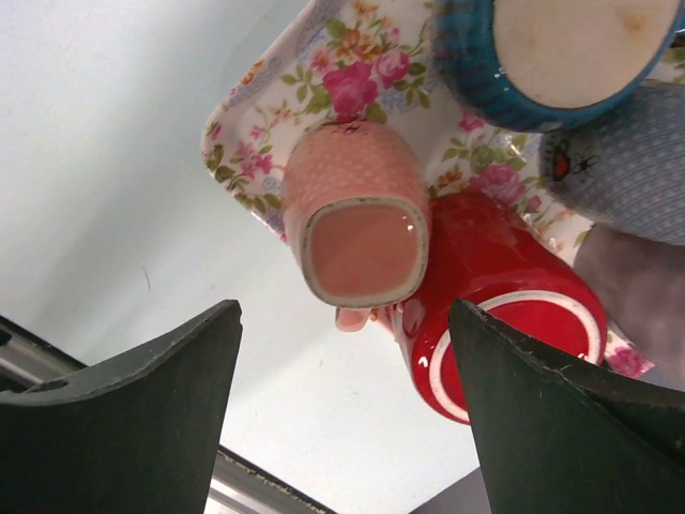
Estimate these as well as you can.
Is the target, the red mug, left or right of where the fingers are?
Right
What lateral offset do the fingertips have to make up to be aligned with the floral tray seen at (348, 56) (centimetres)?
0.2 cm to the right
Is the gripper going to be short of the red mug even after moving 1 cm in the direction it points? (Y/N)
Y
